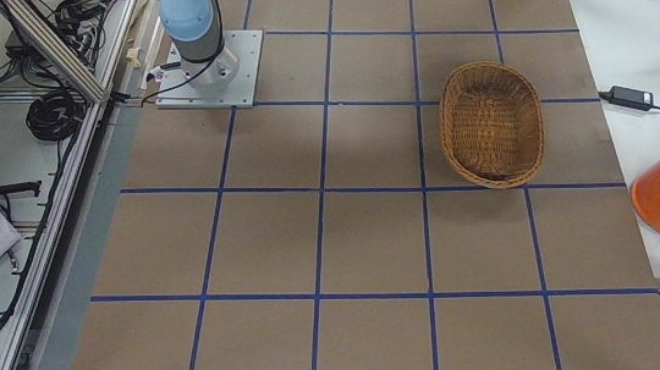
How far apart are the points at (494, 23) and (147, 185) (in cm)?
101.8
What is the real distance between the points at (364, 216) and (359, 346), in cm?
26.7
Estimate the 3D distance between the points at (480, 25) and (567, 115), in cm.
35.6
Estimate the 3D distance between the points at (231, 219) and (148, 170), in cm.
24.9
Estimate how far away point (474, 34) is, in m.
1.30
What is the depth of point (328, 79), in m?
1.22
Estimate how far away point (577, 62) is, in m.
1.24
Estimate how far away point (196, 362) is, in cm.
88.6
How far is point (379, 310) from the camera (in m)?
0.93
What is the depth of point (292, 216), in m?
1.03
